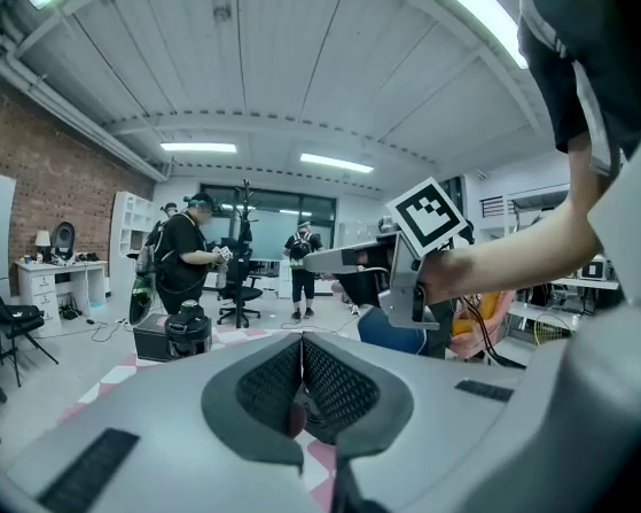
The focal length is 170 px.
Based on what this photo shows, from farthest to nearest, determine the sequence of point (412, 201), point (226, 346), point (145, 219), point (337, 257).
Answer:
point (145, 219)
point (226, 346)
point (337, 257)
point (412, 201)

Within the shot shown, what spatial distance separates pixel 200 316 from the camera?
0.297m

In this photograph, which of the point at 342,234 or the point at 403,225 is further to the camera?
the point at 342,234

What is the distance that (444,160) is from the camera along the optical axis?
2.642 m

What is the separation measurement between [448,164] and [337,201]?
2.688m

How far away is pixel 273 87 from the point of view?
1.424 meters

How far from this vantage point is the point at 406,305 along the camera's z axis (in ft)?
0.615

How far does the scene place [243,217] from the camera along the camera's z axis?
1.515m

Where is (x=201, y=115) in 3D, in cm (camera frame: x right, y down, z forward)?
(-163.5, -197.7, 164.0)

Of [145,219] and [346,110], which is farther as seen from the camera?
[145,219]

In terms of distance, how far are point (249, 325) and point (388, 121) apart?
3.500 metres

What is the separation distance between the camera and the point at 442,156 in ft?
8.370

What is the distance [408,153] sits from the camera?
8.676 ft

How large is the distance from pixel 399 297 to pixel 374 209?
4.963m

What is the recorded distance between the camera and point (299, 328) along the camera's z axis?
248.9 centimetres

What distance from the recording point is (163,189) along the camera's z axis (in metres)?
3.086

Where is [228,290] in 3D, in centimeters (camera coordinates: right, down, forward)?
(-130.1, 51.1, 226.0)

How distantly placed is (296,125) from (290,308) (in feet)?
10.242

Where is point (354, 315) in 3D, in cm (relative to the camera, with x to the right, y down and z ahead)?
(67.5, 113.9, 329.8)

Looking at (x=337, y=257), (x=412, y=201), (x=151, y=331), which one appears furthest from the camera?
(x=151, y=331)

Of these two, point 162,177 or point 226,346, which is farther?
point 162,177

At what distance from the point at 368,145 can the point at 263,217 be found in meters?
2.887

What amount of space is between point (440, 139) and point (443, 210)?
3.171 m
